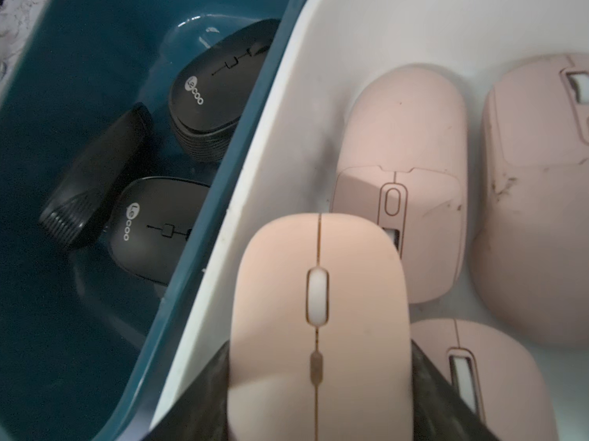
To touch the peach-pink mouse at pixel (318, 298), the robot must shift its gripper 0 cm to the left, 3 cm up and 0 cm back.
